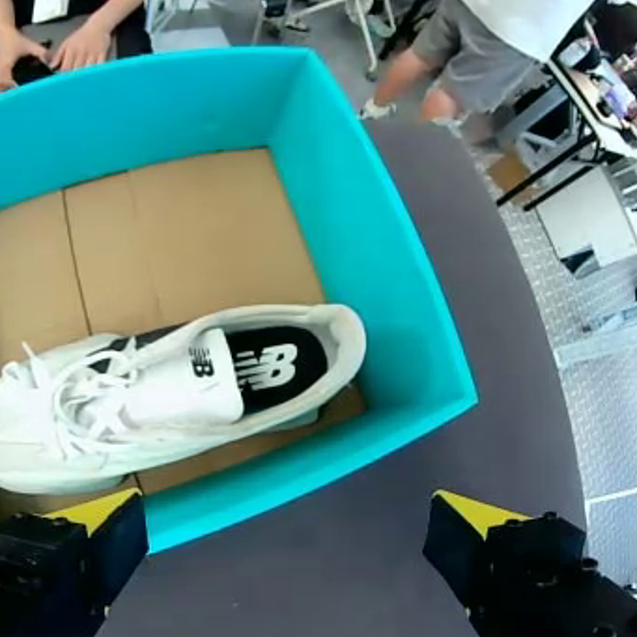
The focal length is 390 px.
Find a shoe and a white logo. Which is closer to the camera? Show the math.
Shoe: pixel (105, 408), depth ≈ 20.7 cm
White logo: pixel (268, 370), depth ≈ 28.6 cm
Depths: 20.7 < 28.6
Closer: shoe
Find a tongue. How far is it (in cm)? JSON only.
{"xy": [189, 389], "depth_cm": 21.1}
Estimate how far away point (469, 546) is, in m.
0.080
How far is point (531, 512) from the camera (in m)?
0.401
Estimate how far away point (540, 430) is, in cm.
42.8
